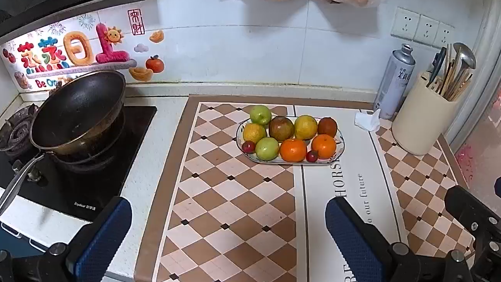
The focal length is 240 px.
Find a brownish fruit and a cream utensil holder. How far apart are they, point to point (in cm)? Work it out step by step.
Brownish fruit: pixel (280, 129), depth ≈ 55.8 cm
Cream utensil holder: pixel (422, 121), depth ≈ 46.9 cm
Gap across the image ≈ 39.0 cm
Depth gap = 55.8 − 46.9 = 8.9 cm
Straight-line distance = √(gap across the image² + depth gap²) = √(39.0² + 8.9²) = 40.0 cm
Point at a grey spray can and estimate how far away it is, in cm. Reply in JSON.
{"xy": [395, 82], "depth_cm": 55.4}
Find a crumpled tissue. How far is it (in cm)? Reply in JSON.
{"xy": [367, 121], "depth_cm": 62.7}
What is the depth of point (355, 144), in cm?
58.3
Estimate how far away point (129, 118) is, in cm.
69.2
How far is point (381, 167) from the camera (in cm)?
52.0
